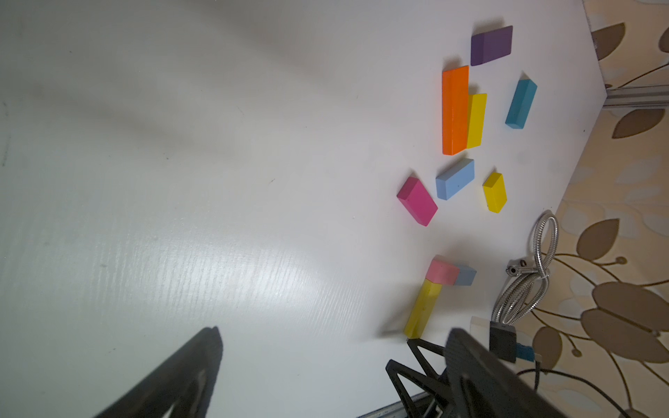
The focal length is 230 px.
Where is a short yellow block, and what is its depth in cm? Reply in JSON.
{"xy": [430, 289], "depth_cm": 34.7}
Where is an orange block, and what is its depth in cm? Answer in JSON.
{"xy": [456, 77], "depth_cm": 25.6}
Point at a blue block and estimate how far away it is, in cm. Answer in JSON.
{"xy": [526, 89], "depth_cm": 33.4}
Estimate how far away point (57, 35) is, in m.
0.12
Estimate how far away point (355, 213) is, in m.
0.25
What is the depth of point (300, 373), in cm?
27.1
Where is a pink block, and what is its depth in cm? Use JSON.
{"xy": [414, 196], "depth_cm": 27.3}
